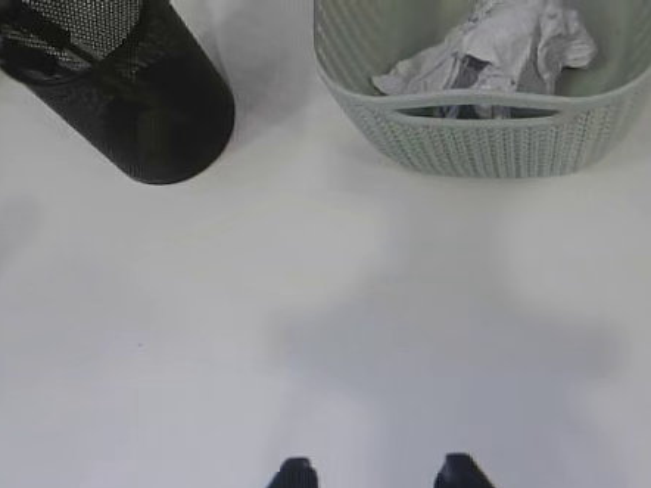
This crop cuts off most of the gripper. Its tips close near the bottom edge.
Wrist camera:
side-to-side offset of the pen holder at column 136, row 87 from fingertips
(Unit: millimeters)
Left by 104 millimeters.
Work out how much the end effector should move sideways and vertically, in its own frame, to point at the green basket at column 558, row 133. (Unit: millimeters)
Right by 82 millimeters, up by 21 millimeters.
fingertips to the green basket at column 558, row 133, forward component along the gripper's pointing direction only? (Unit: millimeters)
Approx. 205 millimeters.
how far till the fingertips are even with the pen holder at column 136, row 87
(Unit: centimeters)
Approx. 25.9 centimeters.
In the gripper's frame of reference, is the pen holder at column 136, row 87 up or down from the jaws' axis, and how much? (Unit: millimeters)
Up by 34 millimeters.
